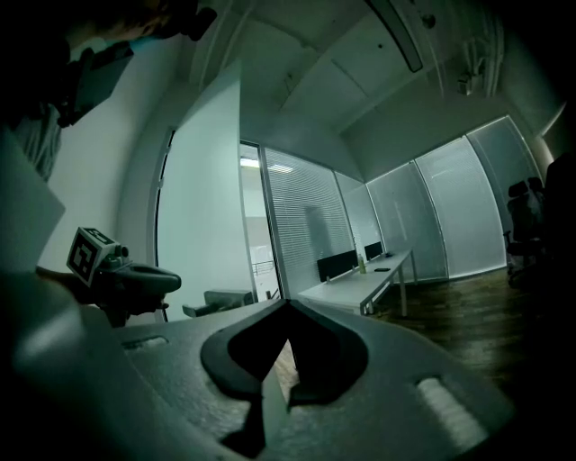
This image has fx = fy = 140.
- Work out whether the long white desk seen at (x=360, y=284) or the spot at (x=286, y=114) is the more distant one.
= spot at (x=286, y=114)
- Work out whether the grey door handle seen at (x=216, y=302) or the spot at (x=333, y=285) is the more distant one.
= spot at (x=333, y=285)
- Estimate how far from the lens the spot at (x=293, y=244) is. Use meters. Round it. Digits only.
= 1.22
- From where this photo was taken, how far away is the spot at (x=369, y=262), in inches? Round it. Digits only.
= 71
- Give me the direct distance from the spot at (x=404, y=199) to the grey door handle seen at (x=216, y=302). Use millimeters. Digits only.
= 3159
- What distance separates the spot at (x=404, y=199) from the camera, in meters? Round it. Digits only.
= 2.15
